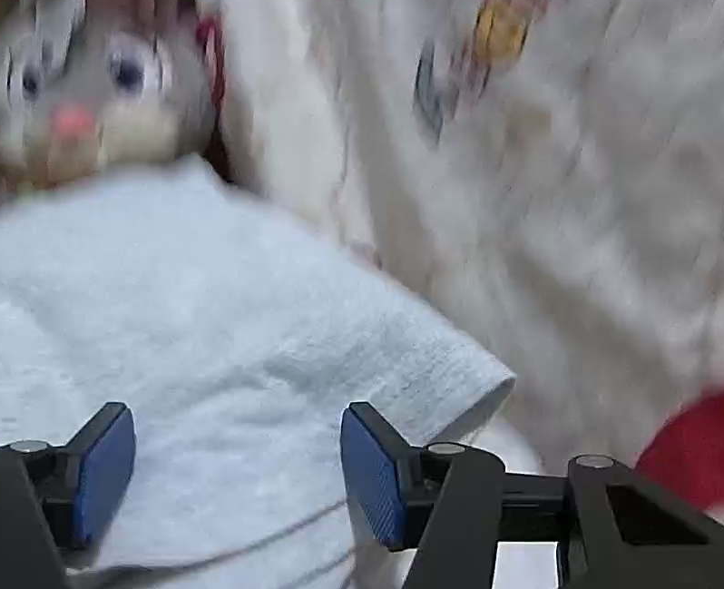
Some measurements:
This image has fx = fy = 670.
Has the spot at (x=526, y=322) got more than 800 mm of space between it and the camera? No
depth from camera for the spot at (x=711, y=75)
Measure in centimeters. Approx. 23.0 cm
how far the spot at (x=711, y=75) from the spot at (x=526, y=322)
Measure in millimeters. Approx. 154 mm
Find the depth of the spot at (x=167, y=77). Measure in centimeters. Approx. 50.5 cm
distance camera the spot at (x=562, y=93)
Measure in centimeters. Approx. 29.9 cm
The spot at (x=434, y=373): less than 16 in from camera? Yes
